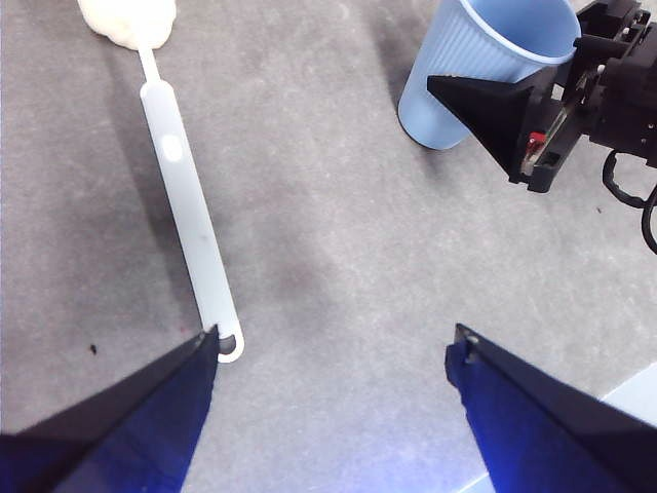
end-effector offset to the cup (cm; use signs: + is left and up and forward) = -8, 9, 17
